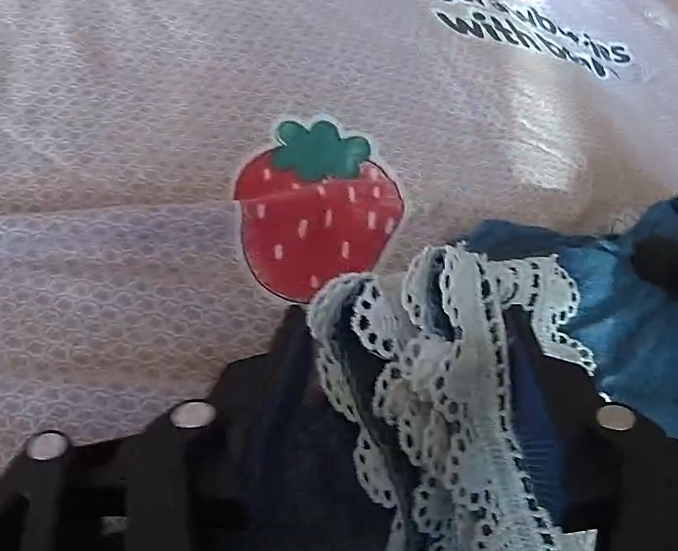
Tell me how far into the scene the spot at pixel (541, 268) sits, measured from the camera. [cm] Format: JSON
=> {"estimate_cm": 13.0}
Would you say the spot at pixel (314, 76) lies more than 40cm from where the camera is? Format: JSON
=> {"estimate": false}
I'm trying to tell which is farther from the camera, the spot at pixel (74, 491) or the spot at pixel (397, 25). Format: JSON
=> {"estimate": "spot at pixel (397, 25)"}
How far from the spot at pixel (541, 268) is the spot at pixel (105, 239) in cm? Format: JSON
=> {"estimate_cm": 11.8}
